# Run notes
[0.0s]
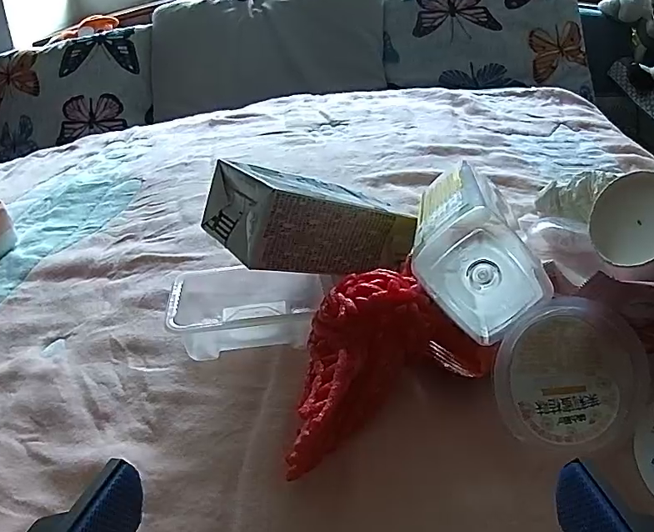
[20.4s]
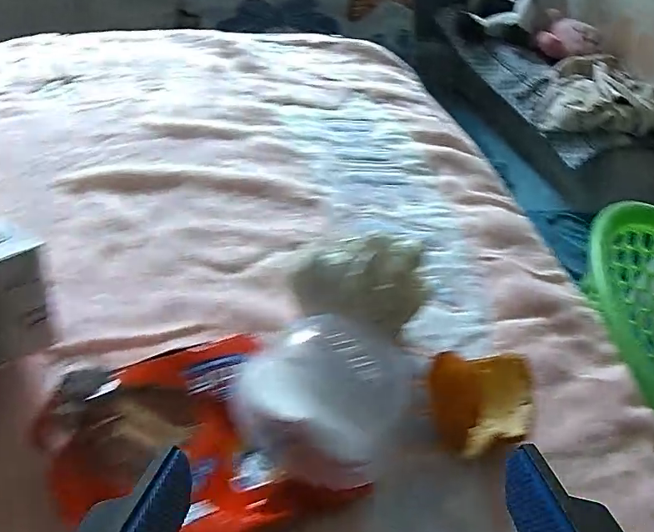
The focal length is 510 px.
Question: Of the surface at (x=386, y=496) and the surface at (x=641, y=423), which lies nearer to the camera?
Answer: The surface at (x=386, y=496).

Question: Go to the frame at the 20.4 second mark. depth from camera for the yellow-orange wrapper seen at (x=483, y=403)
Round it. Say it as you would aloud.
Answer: Nineteen centimetres.

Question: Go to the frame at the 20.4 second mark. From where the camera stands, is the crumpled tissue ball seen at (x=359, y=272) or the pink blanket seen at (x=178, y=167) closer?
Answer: The crumpled tissue ball.

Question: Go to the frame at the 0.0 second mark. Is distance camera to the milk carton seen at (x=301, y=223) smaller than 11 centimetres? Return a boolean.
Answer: False

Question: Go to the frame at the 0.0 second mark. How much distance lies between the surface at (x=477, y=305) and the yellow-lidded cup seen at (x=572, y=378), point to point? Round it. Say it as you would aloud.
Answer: Five centimetres.

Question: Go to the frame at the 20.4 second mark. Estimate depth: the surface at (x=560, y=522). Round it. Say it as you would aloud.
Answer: Eight centimetres.

